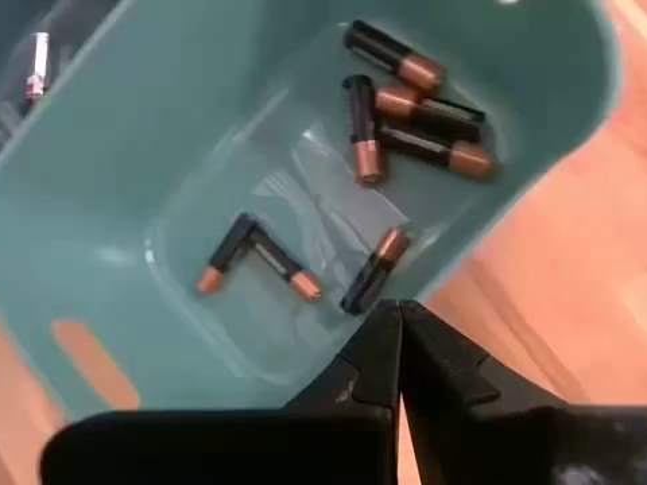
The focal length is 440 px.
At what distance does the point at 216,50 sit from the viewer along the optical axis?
0.200m

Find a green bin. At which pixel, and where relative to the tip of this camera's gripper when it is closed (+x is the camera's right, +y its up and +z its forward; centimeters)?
[259, 202], offset (-5.2, 3.9, 11.5)

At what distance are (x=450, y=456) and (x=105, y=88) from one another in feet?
0.605

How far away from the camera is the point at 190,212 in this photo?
236 mm

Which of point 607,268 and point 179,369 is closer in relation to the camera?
point 607,268

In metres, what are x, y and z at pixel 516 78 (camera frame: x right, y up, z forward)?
(0.081, 0.068, 0.175)

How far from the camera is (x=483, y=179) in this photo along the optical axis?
7.55 inches

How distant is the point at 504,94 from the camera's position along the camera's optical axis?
18.7cm

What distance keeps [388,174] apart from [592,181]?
90 mm

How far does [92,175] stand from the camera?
207 millimetres

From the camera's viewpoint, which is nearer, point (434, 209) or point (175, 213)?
point (434, 209)

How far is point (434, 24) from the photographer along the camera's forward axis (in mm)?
196

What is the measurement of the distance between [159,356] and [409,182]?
144 mm

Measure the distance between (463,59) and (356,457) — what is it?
19.9cm

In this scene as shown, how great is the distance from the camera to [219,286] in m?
0.226

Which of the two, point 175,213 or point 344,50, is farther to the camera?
point 175,213

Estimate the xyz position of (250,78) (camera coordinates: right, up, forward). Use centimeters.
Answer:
(-3.6, 8.1, 22.0)

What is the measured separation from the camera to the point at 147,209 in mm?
237
